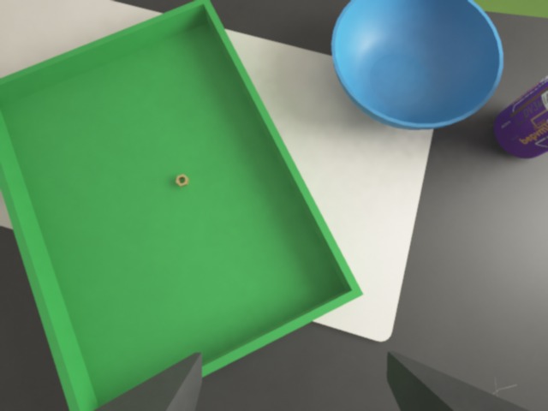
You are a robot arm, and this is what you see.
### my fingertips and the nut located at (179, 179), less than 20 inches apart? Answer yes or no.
yes

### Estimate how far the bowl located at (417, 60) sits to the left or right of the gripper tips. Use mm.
137 millimeters right

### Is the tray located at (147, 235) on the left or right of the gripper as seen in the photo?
left

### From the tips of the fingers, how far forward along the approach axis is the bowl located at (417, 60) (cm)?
22.7 centimeters

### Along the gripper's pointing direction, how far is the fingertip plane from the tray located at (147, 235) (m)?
0.180 meters

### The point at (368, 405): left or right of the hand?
right

